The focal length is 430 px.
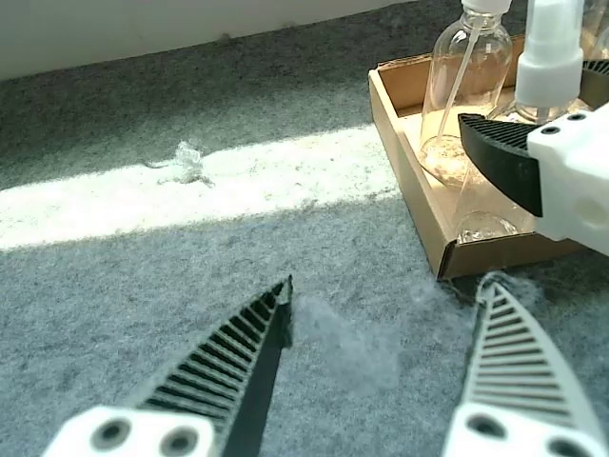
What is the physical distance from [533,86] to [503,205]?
0.070 m

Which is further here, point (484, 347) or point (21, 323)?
point (21, 323)

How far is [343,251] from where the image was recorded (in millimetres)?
267

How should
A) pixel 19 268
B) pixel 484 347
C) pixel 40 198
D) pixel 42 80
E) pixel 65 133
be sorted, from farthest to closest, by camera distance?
pixel 42 80 → pixel 65 133 → pixel 40 198 → pixel 19 268 → pixel 484 347

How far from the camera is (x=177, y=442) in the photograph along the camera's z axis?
76 millimetres

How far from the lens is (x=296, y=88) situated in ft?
1.187

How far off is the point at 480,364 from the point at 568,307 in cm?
17.6

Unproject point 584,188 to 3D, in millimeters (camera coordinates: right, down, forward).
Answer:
(83, -12, 128)

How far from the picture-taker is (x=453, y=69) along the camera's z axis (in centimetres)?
23.3

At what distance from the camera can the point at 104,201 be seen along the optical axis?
1.033ft

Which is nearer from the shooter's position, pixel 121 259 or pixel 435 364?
pixel 435 364

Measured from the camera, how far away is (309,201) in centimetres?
29.3

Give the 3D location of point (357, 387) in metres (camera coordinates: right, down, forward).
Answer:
(0.027, 0.081, 0.221)

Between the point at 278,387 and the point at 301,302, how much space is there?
0.160ft

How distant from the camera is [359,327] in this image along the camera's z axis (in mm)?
238

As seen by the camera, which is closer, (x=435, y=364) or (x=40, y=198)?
(x=435, y=364)

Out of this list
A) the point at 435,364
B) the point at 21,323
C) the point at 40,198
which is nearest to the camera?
the point at 435,364

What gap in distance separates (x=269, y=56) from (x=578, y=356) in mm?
329

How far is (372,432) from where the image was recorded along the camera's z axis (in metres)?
0.208

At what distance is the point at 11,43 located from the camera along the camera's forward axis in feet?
1.288

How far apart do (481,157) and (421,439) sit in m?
0.134

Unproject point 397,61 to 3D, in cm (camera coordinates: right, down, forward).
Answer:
(6.6, -11.8, 30.3)

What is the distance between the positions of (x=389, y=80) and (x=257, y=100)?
0.368 feet
